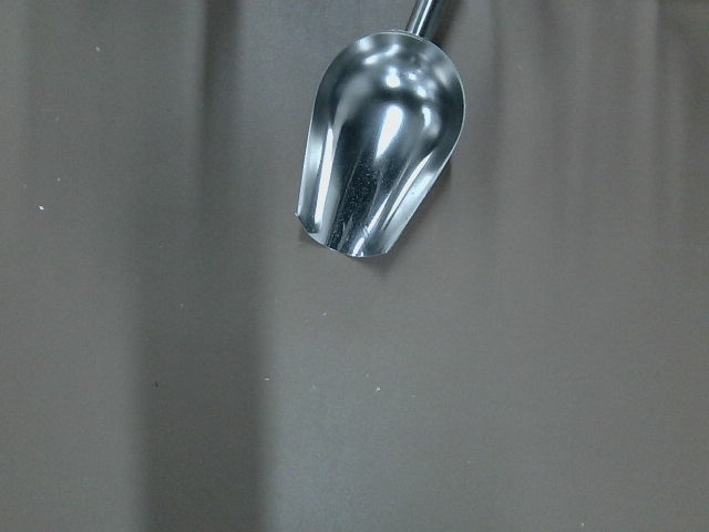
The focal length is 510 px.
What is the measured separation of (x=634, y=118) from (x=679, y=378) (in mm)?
200

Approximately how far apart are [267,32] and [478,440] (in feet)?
1.109

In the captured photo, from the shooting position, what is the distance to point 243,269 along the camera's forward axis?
14.68 inches

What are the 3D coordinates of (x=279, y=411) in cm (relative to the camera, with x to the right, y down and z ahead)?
(-5.5, 10.9, 37.6)

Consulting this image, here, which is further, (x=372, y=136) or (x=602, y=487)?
(x=602, y=487)

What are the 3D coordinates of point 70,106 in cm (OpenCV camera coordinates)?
(-20.4, -11.3, 36.5)

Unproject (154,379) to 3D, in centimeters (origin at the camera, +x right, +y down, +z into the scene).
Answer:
(-14.6, 8.4, 37.2)

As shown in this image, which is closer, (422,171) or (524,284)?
(422,171)

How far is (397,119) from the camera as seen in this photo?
346 mm

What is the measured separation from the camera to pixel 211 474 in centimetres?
37.5

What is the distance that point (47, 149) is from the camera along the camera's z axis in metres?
0.365

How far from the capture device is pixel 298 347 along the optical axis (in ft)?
1.233

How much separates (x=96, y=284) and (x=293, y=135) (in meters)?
0.178

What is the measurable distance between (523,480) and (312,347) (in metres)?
0.188

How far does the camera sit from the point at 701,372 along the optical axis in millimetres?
388

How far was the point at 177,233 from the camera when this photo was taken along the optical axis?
37.0cm

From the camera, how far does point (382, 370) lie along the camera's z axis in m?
0.379

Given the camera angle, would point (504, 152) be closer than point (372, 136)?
No

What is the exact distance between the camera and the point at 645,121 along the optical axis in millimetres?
382

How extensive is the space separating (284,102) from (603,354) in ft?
0.991

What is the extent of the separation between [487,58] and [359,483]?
1.079 ft
